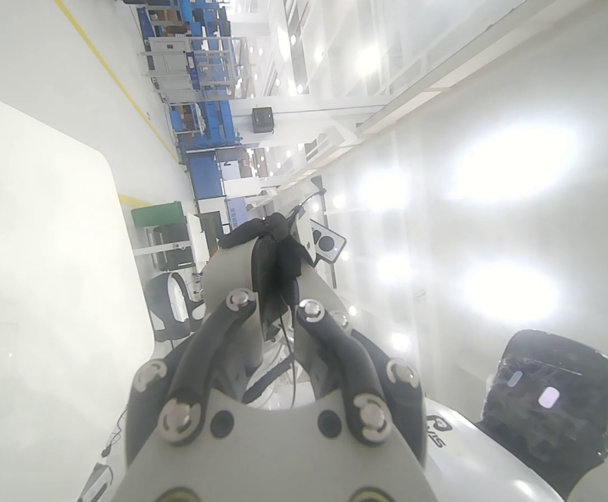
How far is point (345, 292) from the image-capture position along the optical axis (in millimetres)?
6913

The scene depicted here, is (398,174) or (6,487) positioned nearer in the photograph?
(6,487)

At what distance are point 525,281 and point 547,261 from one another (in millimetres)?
263

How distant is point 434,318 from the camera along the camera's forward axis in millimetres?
4422

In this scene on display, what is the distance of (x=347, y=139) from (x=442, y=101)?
172.6cm

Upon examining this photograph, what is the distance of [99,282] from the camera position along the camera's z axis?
0.445 meters

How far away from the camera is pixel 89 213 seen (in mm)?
452

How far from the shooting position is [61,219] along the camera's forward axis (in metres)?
0.373

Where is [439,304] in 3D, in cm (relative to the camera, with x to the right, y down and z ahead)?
(213.1, 83.4, 422.1)

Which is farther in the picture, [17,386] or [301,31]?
[301,31]

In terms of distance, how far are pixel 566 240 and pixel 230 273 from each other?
10.705 feet

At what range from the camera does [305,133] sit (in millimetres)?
5358

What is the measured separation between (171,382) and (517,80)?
362.6 cm

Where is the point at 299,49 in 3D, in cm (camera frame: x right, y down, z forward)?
(-13.1, -477.6, 581.4)

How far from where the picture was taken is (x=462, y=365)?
4.105 meters

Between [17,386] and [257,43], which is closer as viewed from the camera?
[17,386]

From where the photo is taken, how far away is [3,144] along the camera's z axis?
283mm
